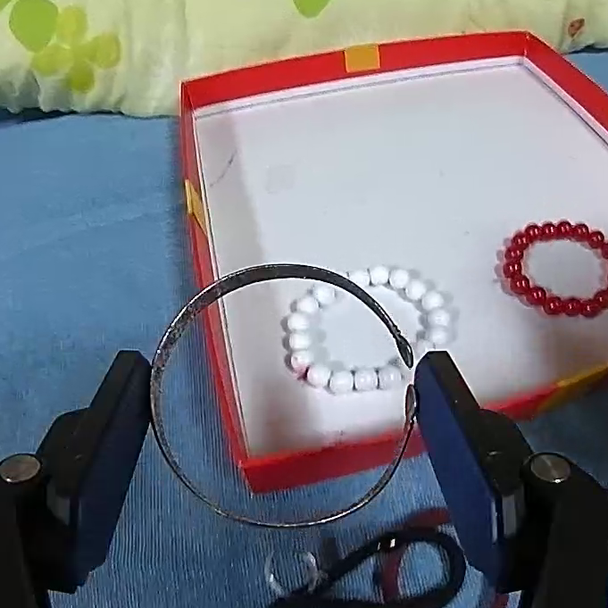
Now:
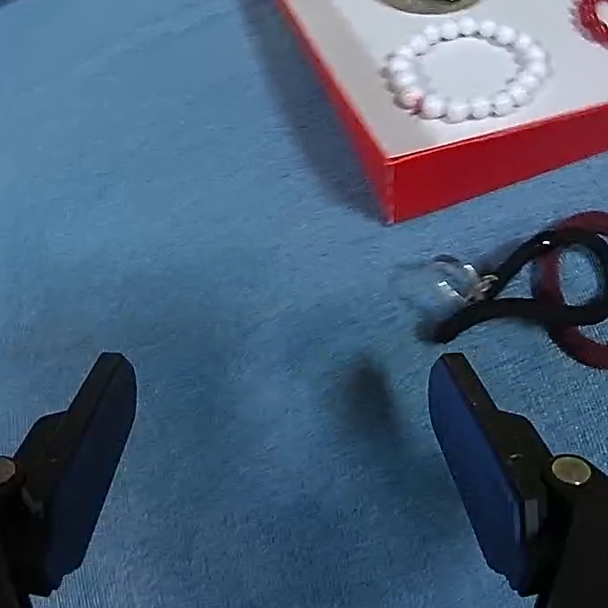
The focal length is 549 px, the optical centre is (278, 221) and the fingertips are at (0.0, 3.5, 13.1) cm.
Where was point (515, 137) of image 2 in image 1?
[375, 443]
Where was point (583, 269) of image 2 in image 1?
[428, 562]
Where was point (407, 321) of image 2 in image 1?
[249, 589]
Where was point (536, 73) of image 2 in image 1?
[434, 342]
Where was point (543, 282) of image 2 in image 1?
[383, 574]
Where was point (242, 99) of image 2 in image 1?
[148, 328]
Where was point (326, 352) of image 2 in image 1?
[177, 602]
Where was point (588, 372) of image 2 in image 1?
out of view
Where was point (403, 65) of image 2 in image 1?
[301, 323]
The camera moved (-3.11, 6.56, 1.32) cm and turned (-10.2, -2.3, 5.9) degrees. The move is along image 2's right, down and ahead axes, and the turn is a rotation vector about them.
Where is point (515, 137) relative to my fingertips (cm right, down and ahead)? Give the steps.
Match in image 1: (375, 443)
Lens distortion: too large to triangulate
Depth by eye ≈ 16.4 cm
Right of the camera ≈ 7.7 cm
Down from the camera ≈ -2.7 cm
From the fingertips = (right, down, depth) - fingertips = (7.7, -2.7, 16.4) - (0.0, 3.5, 13.1) = (7.7, -6.2, 3.3) cm
If I closed now, would that point be between the fingertips? no
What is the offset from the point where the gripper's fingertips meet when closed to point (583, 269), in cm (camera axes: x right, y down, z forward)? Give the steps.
Match in image 1: (428, 562)
Lens distortion: too large to triangulate
Depth by eye ≈ 16.1 cm
Right of the camera ≈ 10.1 cm
Down from the camera ≈ 1.6 cm
From the fingertips = (right, down, depth) - fingertips = (10.1, 1.6, 16.1) - (0.0, 3.5, 13.1) = (10.1, -1.9, 3.0) cm
If I closed now, would that point be between the fingertips? no
